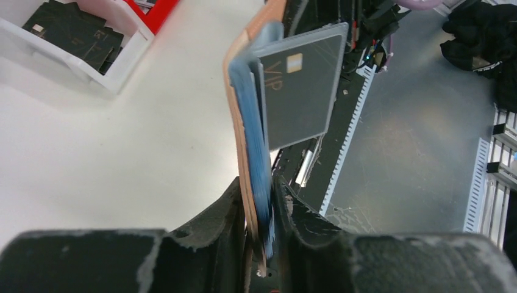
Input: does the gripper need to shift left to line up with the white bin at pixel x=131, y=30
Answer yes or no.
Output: yes
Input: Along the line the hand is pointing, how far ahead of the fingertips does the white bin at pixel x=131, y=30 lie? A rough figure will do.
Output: 33 centimeters.
